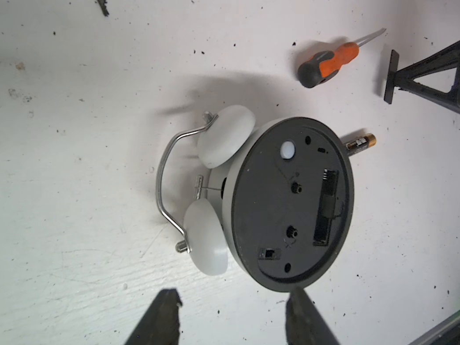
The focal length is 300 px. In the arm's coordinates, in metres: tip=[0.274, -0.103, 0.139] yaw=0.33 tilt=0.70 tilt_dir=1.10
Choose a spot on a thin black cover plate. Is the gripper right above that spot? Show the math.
Thin black cover plate: at (391, 77)
Going straight down, the gripper lands at: (137, 210)
Gap right in the image ≈ 0.286 m
Gap up in the image ≈ 0.110 m
Image right, in the arm's axes = (cos(yaw), sin(yaw)) = (cos(0.33), sin(0.33)) = (0.946, 0.324)
Image up, in the arm's axes = (-sin(yaw), cos(yaw)) = (-0.324, 0.946)
Move = gap right × image right + gap up × image up = 0.286 × (0.946, 0.324) + 0.110 × (-0.324, 0.946) = (0.235, 0.197) m
Goal = tip + move = (0.274, -0.103) + (0.235, 0.197) = (0.509, 0.094) m
Length of the move = √(0.235² + 0.197²) = 0.307 m
Lined up (within 0.02 m)? 0.307 ≥ 0.02, so no
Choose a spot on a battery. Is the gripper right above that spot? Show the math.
Battery: at (360, 143)
Going straight down, the gripper lands at: (137, 210)
Gap right in the image ≈ 0.227 m
Gap up in the image ≈ 0.040 m
Image right, in the arm's axes = (cos(yaw), sin(yaw)) = (cos(0.33), sin(0.33)) = (0.946, 0.324)
Image up, in the arm's axes = (-sin(yaw), cos(yaw)) = (-0.324, 0.946)
Move = gap right × image right + gap up × image up = 0.227 × (0.946, 0.324) + 0.040 × (-0.324, 0.946) = (0.202, 0.111) m
Goal = tip + move = (0.274, -0.103) + (0.202, 0.111) = (0.476, 0.008) m
Length of the move = √(0.202² + 0.111²) = 0.230 m
Lined up (within 0.02 m)? 0.230 ≥ 0.02, so no
